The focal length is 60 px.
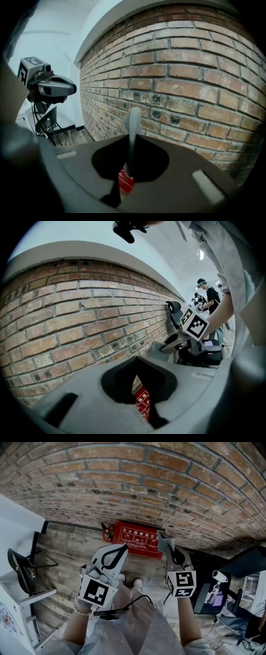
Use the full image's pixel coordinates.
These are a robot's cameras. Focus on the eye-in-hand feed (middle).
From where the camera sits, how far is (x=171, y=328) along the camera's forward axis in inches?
33.11

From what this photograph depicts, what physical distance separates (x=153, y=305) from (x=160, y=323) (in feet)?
0.667

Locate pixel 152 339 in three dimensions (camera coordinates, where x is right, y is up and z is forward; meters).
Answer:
(0.153, -0.104, 0.510)

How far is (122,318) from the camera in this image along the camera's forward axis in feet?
1.159

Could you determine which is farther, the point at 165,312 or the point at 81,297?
the point at 165,312

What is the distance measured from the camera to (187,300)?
273.4 cm

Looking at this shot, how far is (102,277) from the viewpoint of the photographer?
0.293m

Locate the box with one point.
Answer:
(142,404)

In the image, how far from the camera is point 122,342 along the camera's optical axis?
13.37 inches

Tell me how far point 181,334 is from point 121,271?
1.812ft

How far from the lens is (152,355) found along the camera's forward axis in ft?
0.766

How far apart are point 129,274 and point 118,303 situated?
1.027ft

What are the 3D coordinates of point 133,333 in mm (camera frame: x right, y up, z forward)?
(-8, -44, 392)

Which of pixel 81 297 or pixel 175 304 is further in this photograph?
pixel 175 304

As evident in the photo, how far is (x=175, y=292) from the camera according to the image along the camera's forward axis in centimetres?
122.5

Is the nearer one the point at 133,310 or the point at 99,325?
the point at 99,325

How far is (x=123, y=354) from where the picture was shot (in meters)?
0.331

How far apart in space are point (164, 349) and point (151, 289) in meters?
0.648
